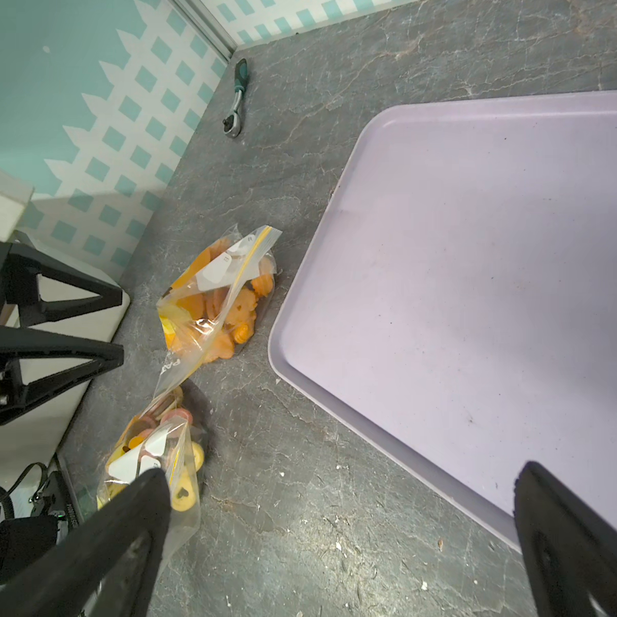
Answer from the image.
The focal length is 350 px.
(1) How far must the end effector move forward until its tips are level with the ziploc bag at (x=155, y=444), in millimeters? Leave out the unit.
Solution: 135
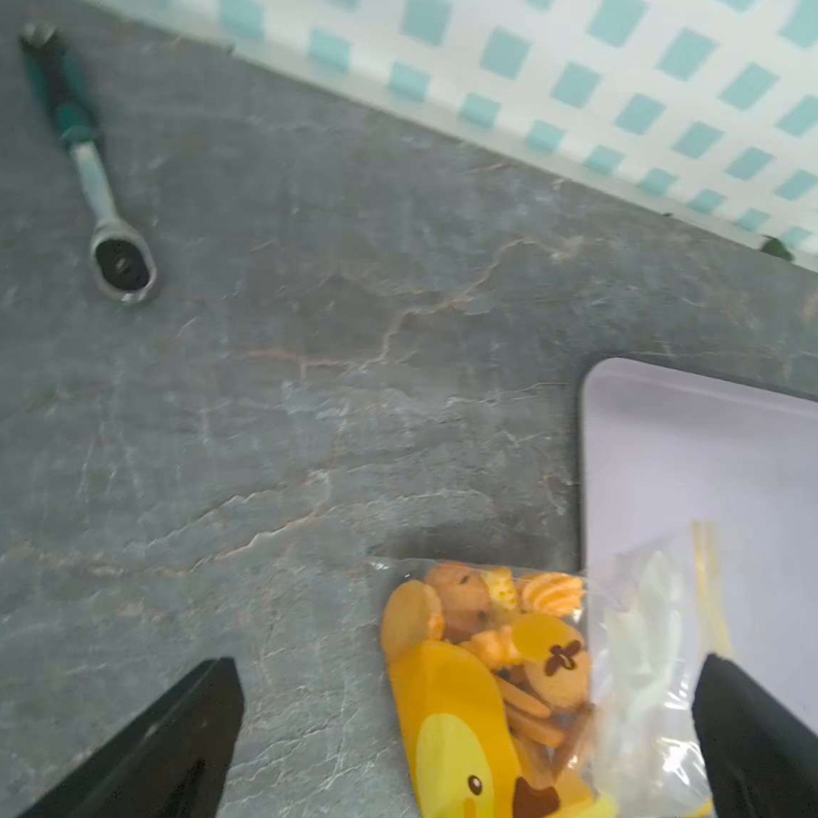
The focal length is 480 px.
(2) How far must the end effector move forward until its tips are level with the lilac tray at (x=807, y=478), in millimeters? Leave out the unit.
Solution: 279
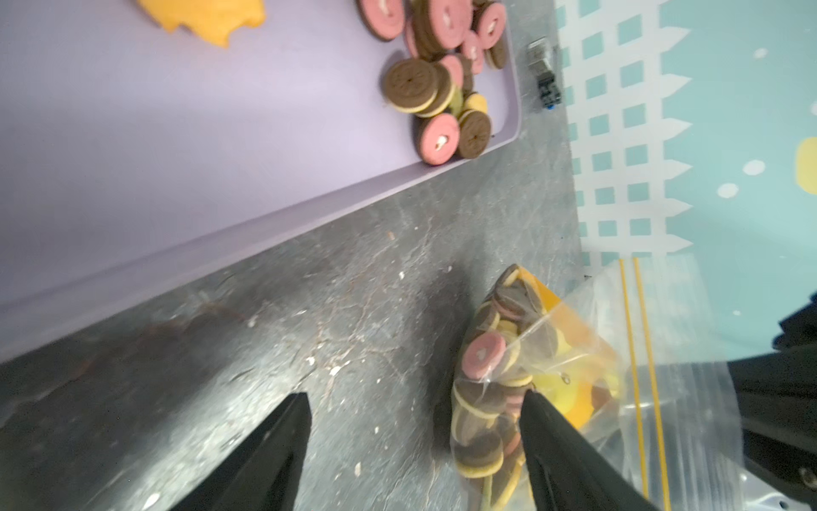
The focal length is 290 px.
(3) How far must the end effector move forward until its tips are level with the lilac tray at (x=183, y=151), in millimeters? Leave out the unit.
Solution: 39
